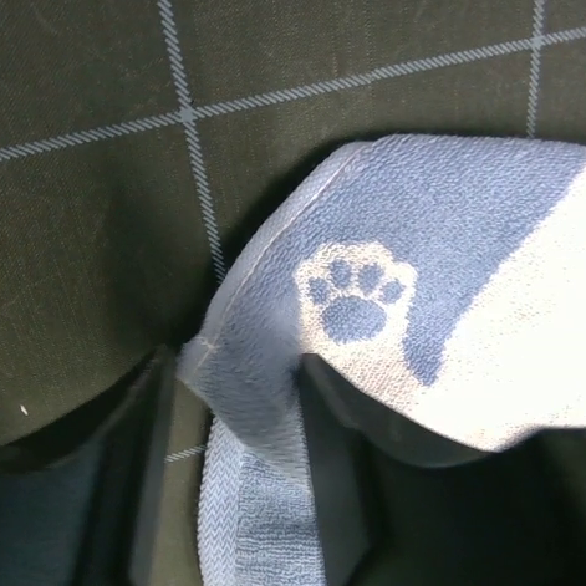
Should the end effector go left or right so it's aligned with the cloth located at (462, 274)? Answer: right
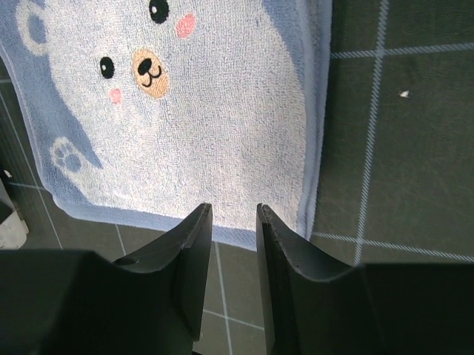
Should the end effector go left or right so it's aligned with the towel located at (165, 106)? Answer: left
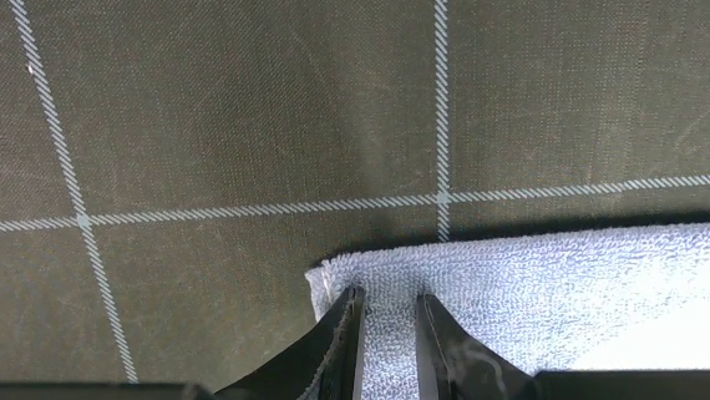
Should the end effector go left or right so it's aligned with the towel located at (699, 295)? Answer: right
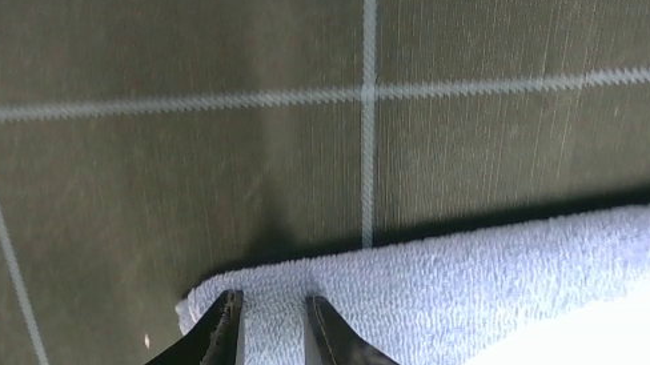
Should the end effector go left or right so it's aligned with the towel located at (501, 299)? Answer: right
